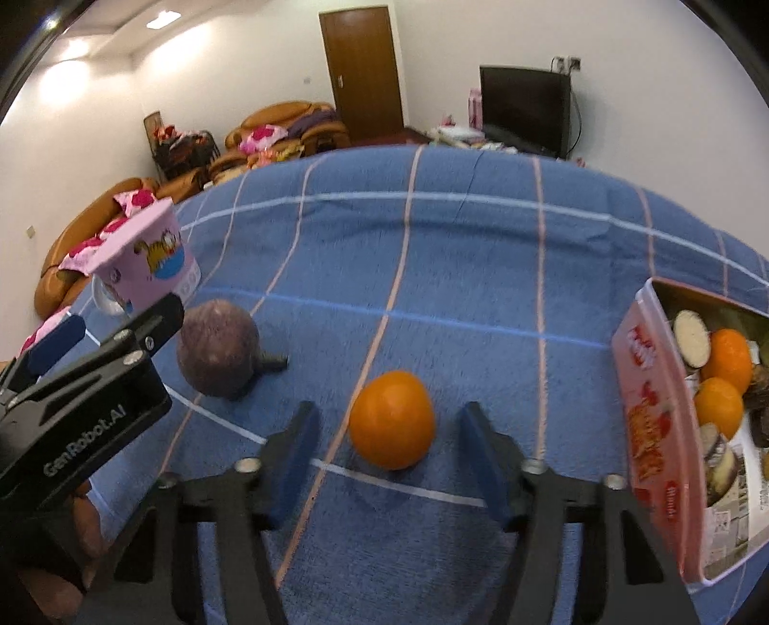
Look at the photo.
Tell me the distance from the viewpoint to the orange at 390,417. Measure in centimeters. -> 10.3 cm
Please tell me the depth of the blue checked cloth at 495,274 as seen from the camera. Measure in centimeters. -> 17.3 cm
With the gripper opened to 1.4 cm, will the orange at 390,417 fit between the fingers? -> no
How far apart, point to point, are the blue checked cloth at 495,274 and the orange at 390,417, in centimeters? -> 11.7 cm
